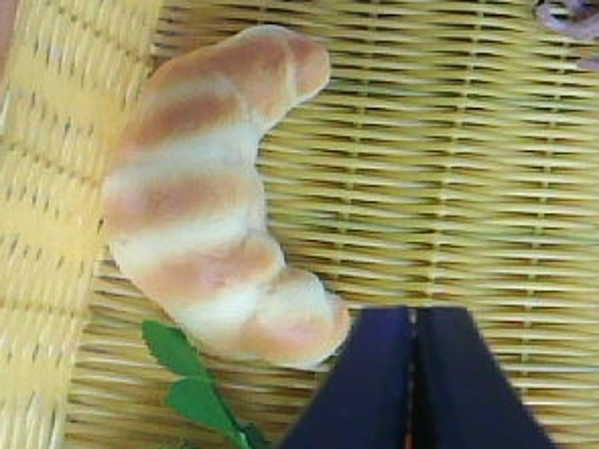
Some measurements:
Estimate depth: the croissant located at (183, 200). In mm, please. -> 297
